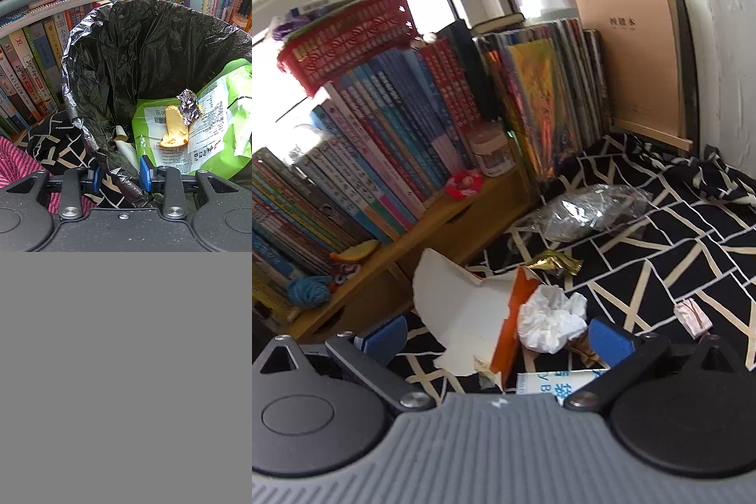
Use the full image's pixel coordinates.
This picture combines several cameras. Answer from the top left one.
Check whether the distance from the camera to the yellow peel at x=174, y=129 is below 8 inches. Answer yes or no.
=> No
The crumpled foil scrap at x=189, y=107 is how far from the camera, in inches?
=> 10.2
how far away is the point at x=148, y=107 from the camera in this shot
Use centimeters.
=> 33.1
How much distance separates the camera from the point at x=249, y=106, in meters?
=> 0.170
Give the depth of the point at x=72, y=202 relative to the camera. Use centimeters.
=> 6.6
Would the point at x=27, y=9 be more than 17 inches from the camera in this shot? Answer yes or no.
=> No
